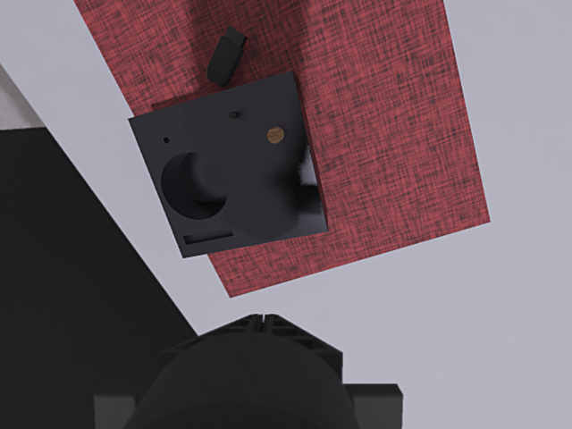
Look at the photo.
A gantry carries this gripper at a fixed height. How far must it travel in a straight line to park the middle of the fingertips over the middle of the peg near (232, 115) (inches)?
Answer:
4.2 in
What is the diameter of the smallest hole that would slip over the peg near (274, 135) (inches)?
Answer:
0.4 in
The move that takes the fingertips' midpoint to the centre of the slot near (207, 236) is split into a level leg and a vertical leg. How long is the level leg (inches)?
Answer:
2.5 in
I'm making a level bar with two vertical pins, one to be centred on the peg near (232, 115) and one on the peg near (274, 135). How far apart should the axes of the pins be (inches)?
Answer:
1.2 in
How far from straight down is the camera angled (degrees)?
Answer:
21 degrees
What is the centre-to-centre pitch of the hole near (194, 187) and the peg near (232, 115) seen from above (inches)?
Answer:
2.5 in
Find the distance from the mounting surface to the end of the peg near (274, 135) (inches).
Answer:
0.5 in
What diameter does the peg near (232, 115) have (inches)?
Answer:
0.2 in
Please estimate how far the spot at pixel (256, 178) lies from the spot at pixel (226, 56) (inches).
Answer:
4.0 in
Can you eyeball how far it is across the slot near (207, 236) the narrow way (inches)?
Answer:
0.3 in
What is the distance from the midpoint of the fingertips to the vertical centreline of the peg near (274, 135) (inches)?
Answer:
3.5 in
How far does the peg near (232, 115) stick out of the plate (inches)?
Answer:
0.4 in
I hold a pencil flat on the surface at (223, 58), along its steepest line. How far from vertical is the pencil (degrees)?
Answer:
90 degrees
